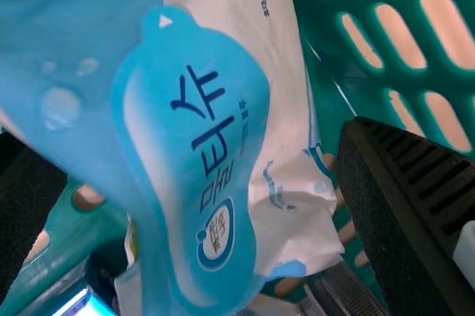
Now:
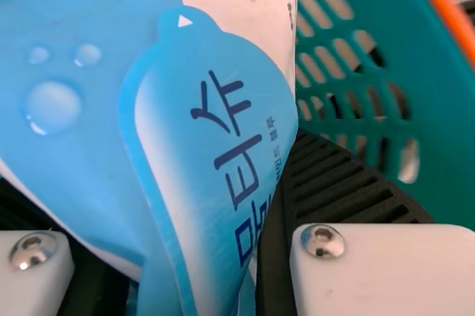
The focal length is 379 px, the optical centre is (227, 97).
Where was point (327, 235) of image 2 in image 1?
on the gripper
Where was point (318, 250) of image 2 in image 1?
on the gripper
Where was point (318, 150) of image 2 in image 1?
on the gripper
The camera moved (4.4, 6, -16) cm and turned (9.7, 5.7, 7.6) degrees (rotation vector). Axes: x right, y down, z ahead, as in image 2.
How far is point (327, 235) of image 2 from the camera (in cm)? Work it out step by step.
Same point in image 1: it moves with the camera, so can't triangulate
Estimated depth ~ 6.9 cm
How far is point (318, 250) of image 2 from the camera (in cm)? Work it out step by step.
Same point in image 1: it moves with the camera, so can't triangulate
Estimated depth ~ 6.6 cm
